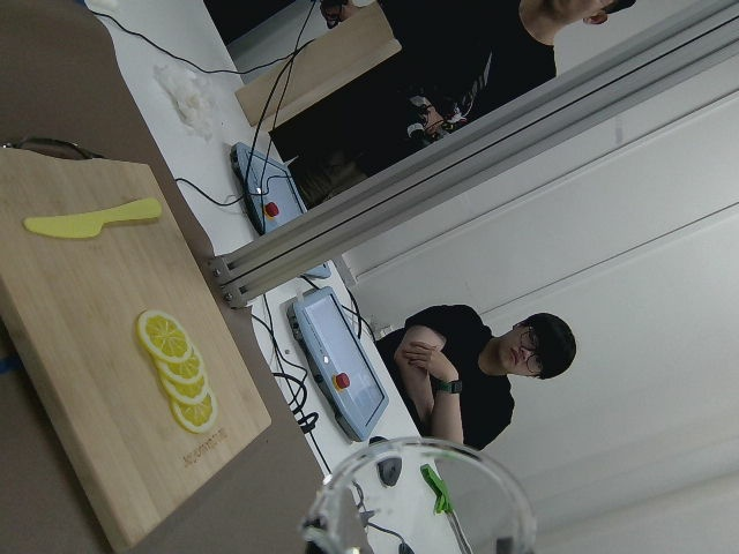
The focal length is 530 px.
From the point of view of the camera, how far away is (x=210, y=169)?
1.001m

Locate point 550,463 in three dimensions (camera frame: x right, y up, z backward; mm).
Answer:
(862, -906, -2567)

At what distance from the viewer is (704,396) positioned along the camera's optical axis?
2.364m

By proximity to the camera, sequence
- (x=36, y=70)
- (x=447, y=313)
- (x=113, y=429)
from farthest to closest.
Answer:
(x=447, y=313)
(x=36, y=70)
(x=113, y=429)

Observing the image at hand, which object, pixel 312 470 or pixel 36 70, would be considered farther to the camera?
pixel 312 470

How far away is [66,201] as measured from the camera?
1.546ft

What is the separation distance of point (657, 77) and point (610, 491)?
218.6 cm

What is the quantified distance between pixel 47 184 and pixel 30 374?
172 mm

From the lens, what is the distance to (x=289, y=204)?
3.878ft

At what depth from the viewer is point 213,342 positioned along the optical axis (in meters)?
0.572

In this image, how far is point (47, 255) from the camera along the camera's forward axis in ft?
1.406

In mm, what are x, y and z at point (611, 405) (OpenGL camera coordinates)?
(1109, -602, -2461)

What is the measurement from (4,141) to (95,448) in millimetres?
279

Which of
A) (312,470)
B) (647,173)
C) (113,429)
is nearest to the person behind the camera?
(113,429)

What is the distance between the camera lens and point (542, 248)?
2407 mm

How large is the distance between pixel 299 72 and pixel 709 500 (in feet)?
7.107

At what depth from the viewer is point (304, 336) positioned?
0.990 metres

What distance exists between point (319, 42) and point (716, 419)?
233.8cm

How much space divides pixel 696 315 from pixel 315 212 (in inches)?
89.44

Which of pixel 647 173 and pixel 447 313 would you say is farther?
pixel 647 173

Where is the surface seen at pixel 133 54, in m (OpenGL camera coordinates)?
(-0.413, 0.384, -0.928)

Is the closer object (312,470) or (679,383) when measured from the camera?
(312,470)

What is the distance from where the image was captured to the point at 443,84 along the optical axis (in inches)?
46.56
